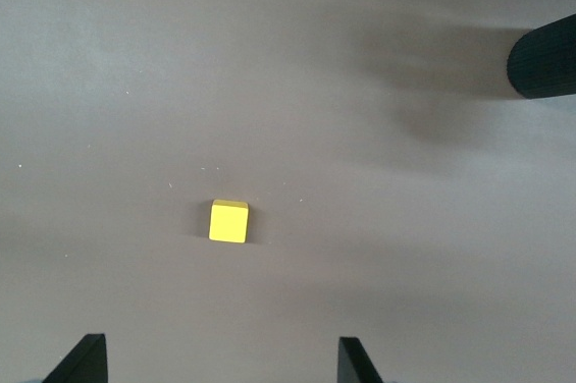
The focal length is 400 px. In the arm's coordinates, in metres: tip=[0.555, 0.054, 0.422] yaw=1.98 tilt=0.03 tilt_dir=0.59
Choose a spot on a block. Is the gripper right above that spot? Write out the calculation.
Block: at (229, 222)
Spot straight below the gripper: (240, 204)
Error right in the picture ≈ -0.015 m
Error up in the picture ≈ -0.022 m
Picture right, in the arm's axes = (cos(yaw), sin(yaw)) = (cos(1.98), sin(1.98)) = (-0.398, 0.917)
Picture up, in the arm's axes = (-sin(yaw), cos(yaw)) = (-0.917, -0.398)
Move = error right × picture right + error up × picture up = -0.015 × (-0.398, 0.917) + (-0.022) × (-0.917, -0.398) = (0.026, -0.005) m
Target = tip + move = (0.555, 0.054) + (0.026, -0.005) = (0.581, 0.049) m
Distance to move = √(0.026² + (-0.005)²) = 0.026 m
Lined up (within 0.02 m)? 0.026 ≥ 0.02, so no
